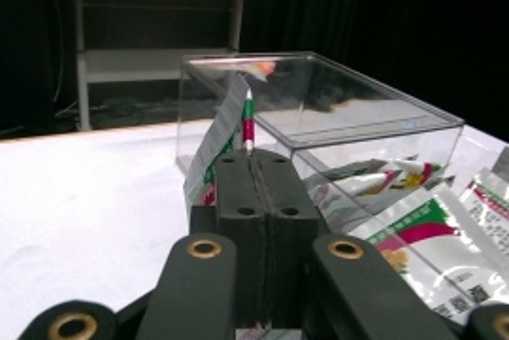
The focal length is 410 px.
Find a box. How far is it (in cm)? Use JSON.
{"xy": [338, 135], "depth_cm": 26.3}
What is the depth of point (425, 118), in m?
0.32
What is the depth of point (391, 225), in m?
0.20
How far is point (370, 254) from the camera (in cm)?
7.1
